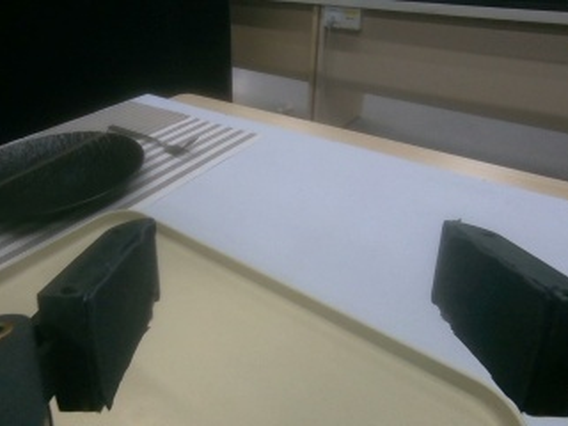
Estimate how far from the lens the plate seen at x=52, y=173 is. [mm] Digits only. 453
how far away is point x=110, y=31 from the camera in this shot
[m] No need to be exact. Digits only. 0.76
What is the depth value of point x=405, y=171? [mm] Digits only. 490
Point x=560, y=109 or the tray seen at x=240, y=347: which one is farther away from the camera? point x=560, y=109
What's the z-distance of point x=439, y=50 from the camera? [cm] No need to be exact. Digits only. 132
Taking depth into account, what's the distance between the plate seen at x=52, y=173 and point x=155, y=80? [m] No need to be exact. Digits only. 0.53
